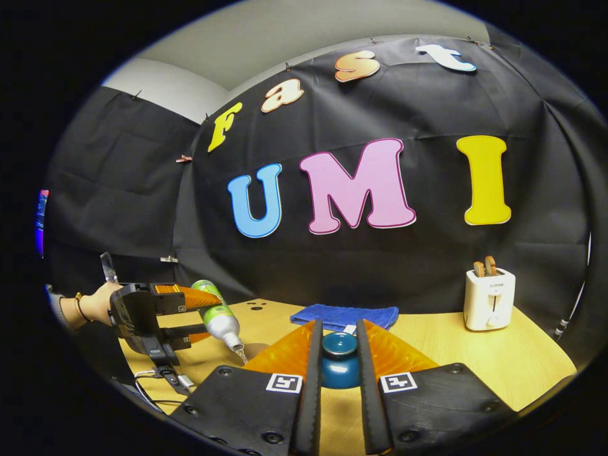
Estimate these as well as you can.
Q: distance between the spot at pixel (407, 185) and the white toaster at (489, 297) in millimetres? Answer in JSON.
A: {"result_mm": 425}
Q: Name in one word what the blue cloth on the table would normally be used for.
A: Wiping
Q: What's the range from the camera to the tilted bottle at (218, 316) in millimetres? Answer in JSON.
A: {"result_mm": 287}
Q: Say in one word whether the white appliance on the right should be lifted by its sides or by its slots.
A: Sides
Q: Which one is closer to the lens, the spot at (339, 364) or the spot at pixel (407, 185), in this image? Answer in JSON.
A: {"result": "spot at (339, 364)"}
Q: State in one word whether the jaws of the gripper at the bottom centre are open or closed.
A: Open
